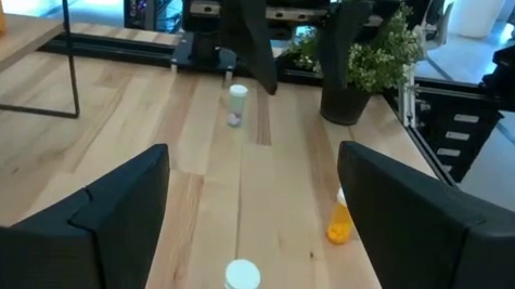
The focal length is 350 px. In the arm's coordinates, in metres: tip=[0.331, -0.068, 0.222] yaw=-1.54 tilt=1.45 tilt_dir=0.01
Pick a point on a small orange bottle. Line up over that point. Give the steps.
Small orange bottle: at (339, 230)
Going straight down, the gripper lands: below the image
Gap right in the image ≈ 0.142 m
Gap up in the image ≈ 0.177 m
Image right, in the arm's axes = (cos(yaw), sin(yaw)) = (cos(-1.54), sin(-1.54)) = (0.031, -1.000)
Image up, in the arm's axes = (-sin(yaw), cos(yaw)) = (1.000, 0.031)
Move = gap right × image right + gap up × image up = 0.142 × (0.031, -1.000) + 0.177 × (1.000, 0.031) = (0.181, -0.137) m
Target = tip + move = (0.331, -0.068) + (0.181, -0.137) = (0.512, -0.205) m
Length of the move = √(0.181² + (-0.137)²) = 0.227 m
Lined up before the move (within 0.02 m)? 0.227 ≥ 0.02, so no
